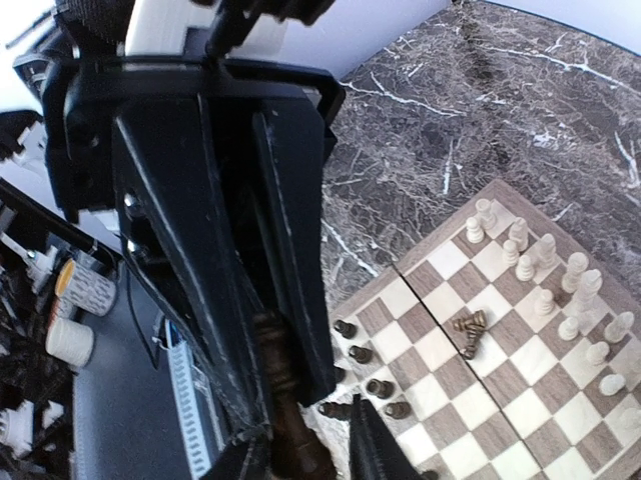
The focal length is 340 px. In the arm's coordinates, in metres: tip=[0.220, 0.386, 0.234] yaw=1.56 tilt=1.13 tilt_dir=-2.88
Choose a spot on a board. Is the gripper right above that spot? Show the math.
Board: pixel (517, 412)
Spot straight below the gripper: (312, 414)
Error right in the picture ≈ 0.067 m
Error up in the picture ≈ 0.001 m
Picture right, in the arm's axes = (cos(yaw), sin(yaw)) = (cos(1.56), sin(1.56)) = (0.011, 1.000)
Picture up, in the arm's axes = (-sin(yaw), cos(yaw)) = (-1.000, 0.011)
Move = error right * picture right + error up * picture up = 0.067 * (0.011, 1.000) + 0.001 * (-1.000, 0.011) = (0.000, 0.067) m
New position = tip + move = (0.220, 0.386) + (0.000, 0.067) = (0.220, 0.453) m
Distance to move = sqrt(0.000^2 + 0.067^2) = 0.067 m
Lined up (within 0.02 m)? 0.067 >= 0.02, so no
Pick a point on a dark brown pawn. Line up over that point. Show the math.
Dark brown pawn: pixel (346, 329)
Spot straight below the gripper: (312, 414)
Error right in the picture ≈ -0.070 m (measured parallel to the ground, though from here the point appears right of the landing spot)
Error up in the picture ≈ 0.099 m
Picture right, in the arm's axes = (cos(yaw), sin(yaw)) = (cos(1.56), sin(1.56)) = (0.011, 1.000)
Picture up, in the arm's axes = (-sin(yaw), cos(yaw)) = (-1.000, 0.011)
Move = error right * picture right + error up * picture up = -0.070 * (0.011, 1.000) + 0.099 * (-1.000, 0.011) = (-0.100, -0.069) m
New position = tip + move = (0.220, 0.386) + (-0.100, -0.069) = (0.120, 0.317) m
Distance to move = sqrt((-0.100)^2 + (-0.069)^2) = 0.121 m
Lined up before moving (within 0.02 m)? 0.121 >= 0.02, so no
